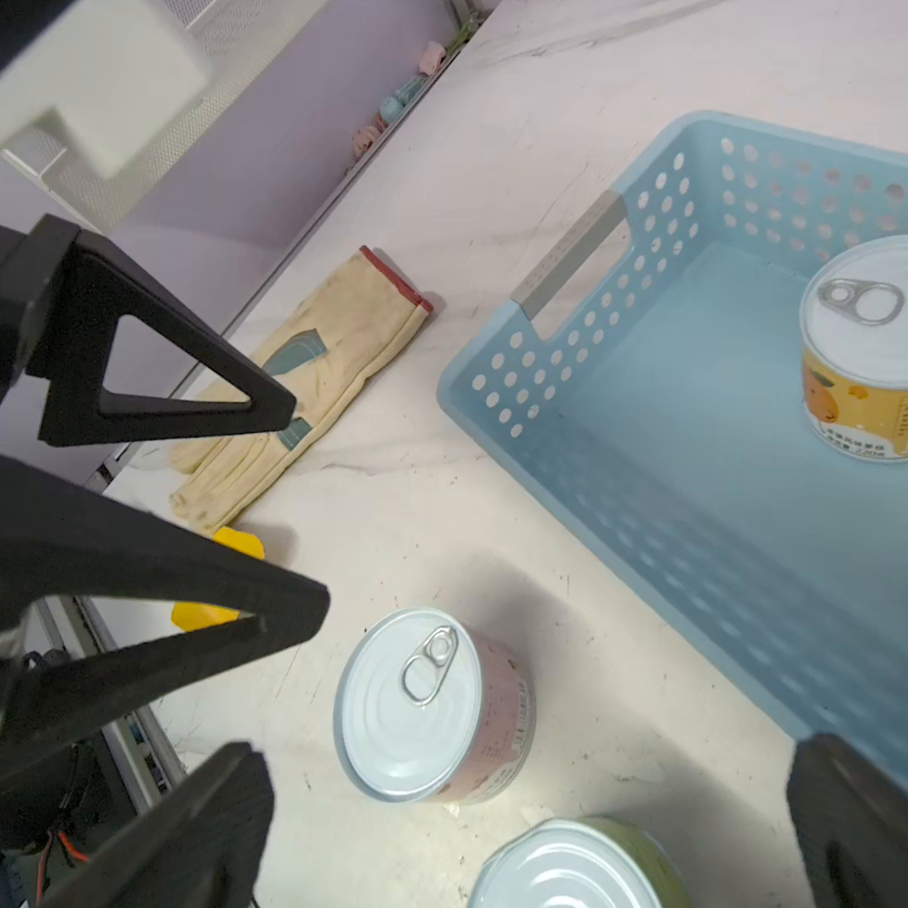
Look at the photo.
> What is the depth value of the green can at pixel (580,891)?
approximately 0.191 metres
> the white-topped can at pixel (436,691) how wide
approximately 0.093 metres
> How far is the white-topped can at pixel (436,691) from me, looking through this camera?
approximately 0.243 metres
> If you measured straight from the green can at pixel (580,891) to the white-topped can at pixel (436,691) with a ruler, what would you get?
approximately 0.088 metres
